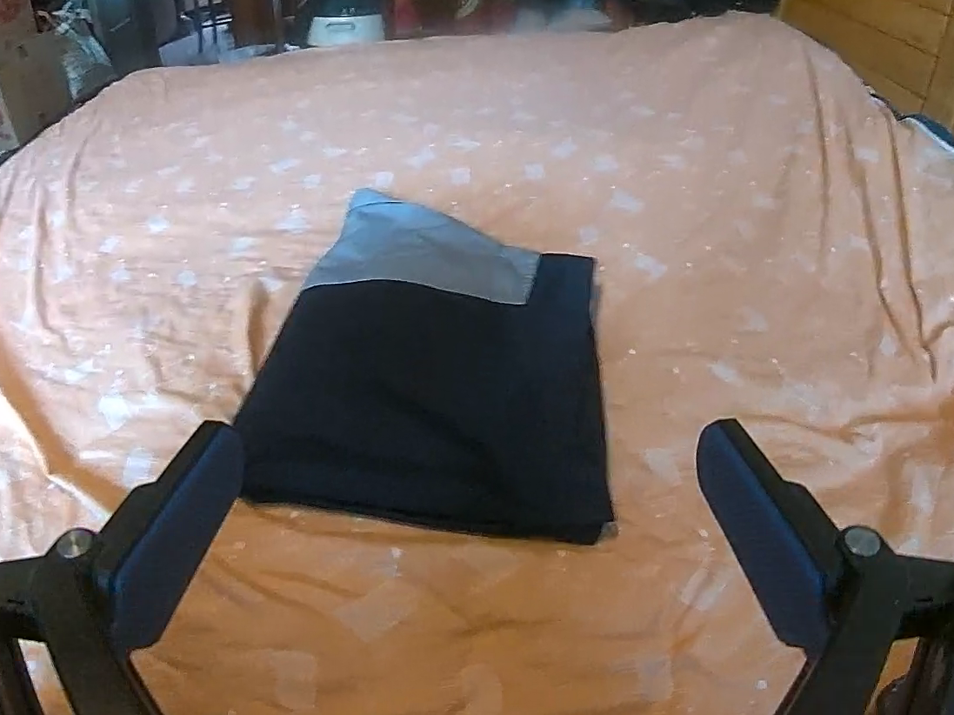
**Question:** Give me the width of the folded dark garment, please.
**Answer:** Approximately 26.0 cm.

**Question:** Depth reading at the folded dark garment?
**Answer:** 35.8 cm from the camera.

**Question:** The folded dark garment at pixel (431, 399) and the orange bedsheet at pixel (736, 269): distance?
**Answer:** Roughly 35.6 cm in a straight line.

